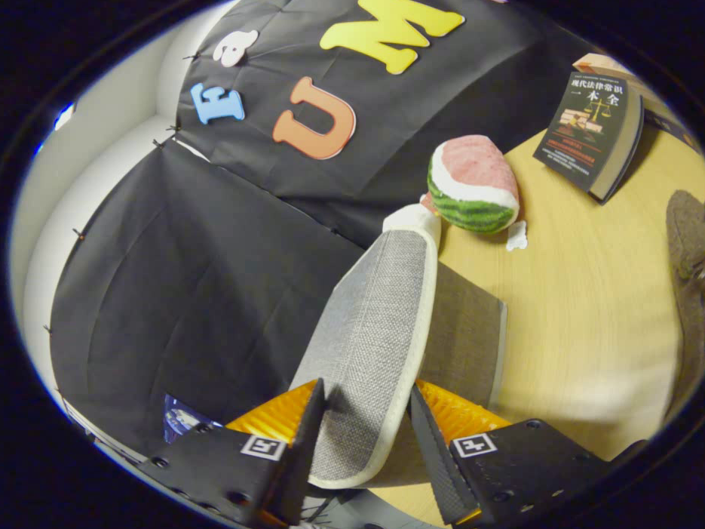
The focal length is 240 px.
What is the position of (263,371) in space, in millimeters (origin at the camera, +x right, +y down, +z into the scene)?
(-402, 532, 919)

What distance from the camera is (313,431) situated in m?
0.084

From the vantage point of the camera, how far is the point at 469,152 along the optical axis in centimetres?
34.6

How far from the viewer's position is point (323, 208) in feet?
3.292

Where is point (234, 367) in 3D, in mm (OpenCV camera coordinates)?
(-531, 509, 881)

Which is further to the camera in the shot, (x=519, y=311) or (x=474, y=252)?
(x=474, y=252)

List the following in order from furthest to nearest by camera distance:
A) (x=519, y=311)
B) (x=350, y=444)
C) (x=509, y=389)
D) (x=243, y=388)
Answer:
1. (x=243, y=388)
2. (x=519, y=311)
3. (x=509, y=389)
4. (x=350, y=444)

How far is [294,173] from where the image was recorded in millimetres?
900

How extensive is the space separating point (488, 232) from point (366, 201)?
606 millimetres

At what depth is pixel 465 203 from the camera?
31.7 centimetres

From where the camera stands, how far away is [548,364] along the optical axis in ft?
0.527

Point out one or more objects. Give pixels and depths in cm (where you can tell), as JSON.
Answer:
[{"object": "brown shoe", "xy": [694, 237]}, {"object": "dark book", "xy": [588, 131]}, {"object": "watermelon-slice plush toy", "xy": [473, 184], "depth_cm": 30.7}, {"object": "wooden table", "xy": [584, 298]}]

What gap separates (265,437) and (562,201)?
1.445 ft

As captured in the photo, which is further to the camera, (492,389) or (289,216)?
(289,216)

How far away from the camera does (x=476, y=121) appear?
0.469 meters

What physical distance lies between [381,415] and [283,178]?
3.370ft

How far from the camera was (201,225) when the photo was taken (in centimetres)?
92.5

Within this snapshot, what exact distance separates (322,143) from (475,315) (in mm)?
785
